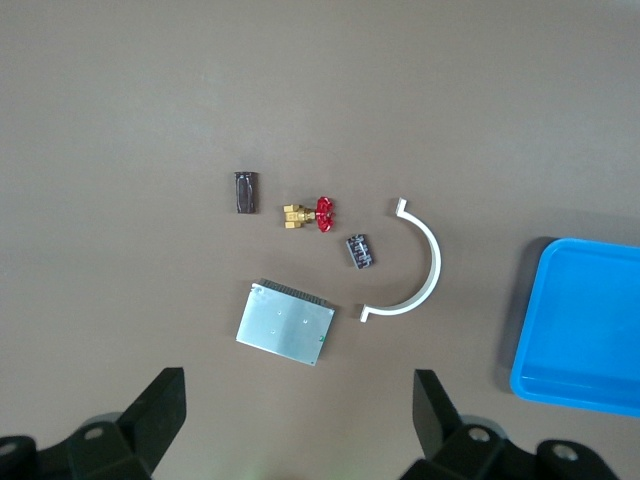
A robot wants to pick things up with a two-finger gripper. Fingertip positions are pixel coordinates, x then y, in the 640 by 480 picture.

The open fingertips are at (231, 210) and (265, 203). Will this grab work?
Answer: Yes

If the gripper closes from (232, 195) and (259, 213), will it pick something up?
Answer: Yes

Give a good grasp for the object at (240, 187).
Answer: [[232, 192], [261, 192]]

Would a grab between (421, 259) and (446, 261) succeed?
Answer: Yes

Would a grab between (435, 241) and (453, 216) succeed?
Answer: No

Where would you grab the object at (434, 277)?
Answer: [[421, 272], [441, 277]]

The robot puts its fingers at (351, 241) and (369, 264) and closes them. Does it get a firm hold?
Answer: No

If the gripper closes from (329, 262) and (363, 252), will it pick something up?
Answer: No

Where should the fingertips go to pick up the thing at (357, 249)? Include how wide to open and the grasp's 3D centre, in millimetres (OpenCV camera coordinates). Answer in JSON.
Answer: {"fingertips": [[344, 255], [373, 245]], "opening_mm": 47, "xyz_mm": [55, 9, 600]}

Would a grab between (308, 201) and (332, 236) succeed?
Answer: Yes

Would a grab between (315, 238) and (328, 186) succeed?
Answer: Yes

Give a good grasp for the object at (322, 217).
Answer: [[310, 213], [338, 213]]

